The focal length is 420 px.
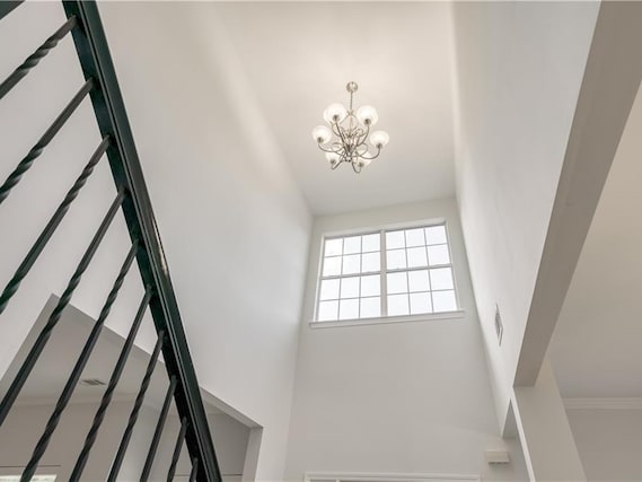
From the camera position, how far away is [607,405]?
4.43 meters

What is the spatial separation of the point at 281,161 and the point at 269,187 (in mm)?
676

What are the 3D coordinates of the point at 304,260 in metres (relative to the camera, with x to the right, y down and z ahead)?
(-0.24, 0.27, 5.96)

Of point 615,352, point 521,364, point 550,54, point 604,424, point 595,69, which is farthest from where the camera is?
point 604,424

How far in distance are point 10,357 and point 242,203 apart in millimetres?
2674

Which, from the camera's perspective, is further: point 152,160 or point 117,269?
point 152,160

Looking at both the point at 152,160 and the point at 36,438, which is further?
the point at 36,438

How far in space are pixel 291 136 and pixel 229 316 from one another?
2.64m

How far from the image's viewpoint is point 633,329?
3335 millimetres

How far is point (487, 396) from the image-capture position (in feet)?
13.9

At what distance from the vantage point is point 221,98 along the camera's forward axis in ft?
13.4

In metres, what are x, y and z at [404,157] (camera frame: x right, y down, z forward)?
(1.11, -1.11, 5.49)

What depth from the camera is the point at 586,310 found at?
320 centimetres

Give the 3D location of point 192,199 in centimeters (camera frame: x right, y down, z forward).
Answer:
(-101, -33, 330)

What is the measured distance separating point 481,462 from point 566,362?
1237mm

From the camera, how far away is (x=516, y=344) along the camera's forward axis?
2.60 m

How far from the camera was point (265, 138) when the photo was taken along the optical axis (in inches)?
199

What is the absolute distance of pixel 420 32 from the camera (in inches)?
161

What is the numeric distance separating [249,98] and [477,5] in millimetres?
2763

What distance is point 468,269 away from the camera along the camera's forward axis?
525 centimetres

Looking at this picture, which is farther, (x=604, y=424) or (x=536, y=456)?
(x=604, y=424)

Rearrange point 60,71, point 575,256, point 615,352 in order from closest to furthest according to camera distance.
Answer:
point 575,256
point 60,71
point 615,352

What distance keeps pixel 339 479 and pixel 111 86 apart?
13.7ft
